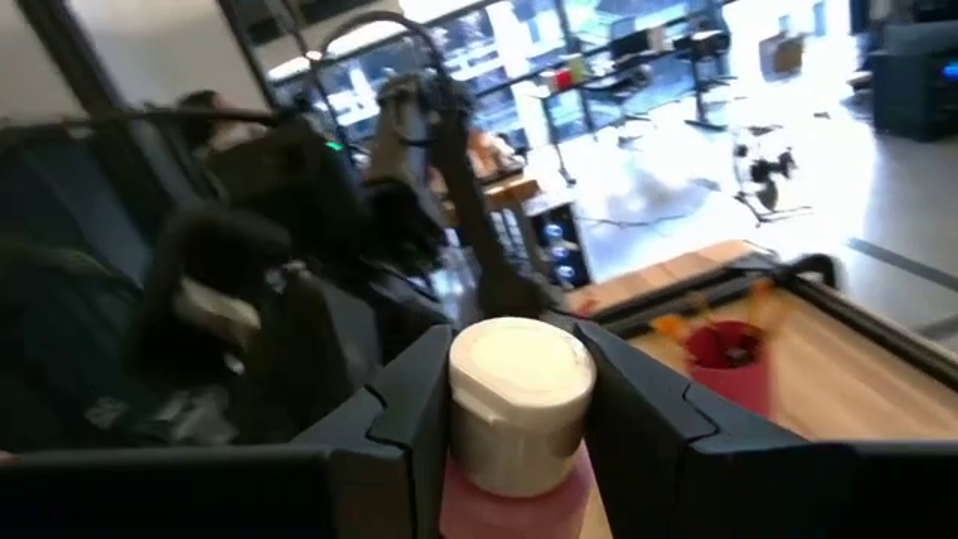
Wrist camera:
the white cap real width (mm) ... 25
